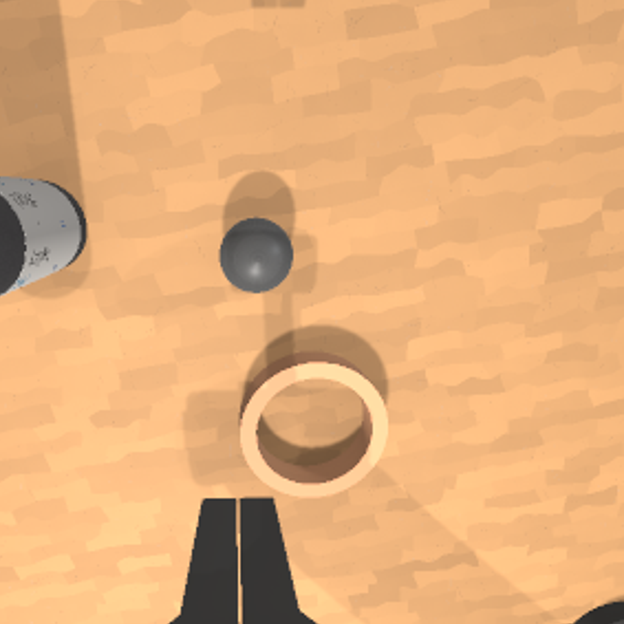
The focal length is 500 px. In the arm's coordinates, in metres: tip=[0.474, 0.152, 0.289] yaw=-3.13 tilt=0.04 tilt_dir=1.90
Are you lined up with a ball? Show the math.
Ball: pixel (256, 254)
Going straight down, the gripper lands at: (231, 339)
Gap right in the image ≈ 0.015 m
Gap up in the image ≈ 0.059 m
Image right, in the arm's axes = (cos(yaw), sin(yaw)) = (cos(-3.13), sin(-3.13)) = (-1.000, -0.012)
Image up, in the arm's axes = (-sin(yaw), cos(yaw)) = (0.012, -1.000)
Move = gap right × image right + gap up × image up = 0.015 × (-1.000, -0.012) + 0.059 × (0.012, -1.000) = (-0.014, -0.059) m
Goal = tip + move = (0.474, 0.152) + (-0.014, -0.059) = (0.460, 0.093) m
Distance to move = √((-0.014)² + (-0.059)²) = 0.061 m
Lined up (within 0.02 m)? 0.061 ≥ 0.02, so no
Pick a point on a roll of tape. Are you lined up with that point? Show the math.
Roll of tape: pixel (327, 470)
Going straight down, the gripper lands at: (231, 339)
Gap right in the image ≈ 0.065 m
Gap up in the image ≈ -0.094 m
Image right, in the arm's axes = (cos(yaw), sin(yaw)) = (cos(-3.13), sin(-3.13)) = (-1.000, -0.012)
Image up, in the arm's axes = (-sin(yaw), cos(yaw)) = (0.012, -1.000)
Move = gap right × image right + gap up × image up = 0.065 × (-1.000, -0.012) + (-0.094) × (0.012, -1.000) = (-0.066, 0.093) m
Goal = tip + move = (0.474, 0.152) + (-0.066, 0.093) = (0.408, 0.245) m
Distance to move = √((-0.066)² + 0.093²) = 0.114 m
Lined up (within 0.02 m)? 0.114 ≥ 0.02, so no
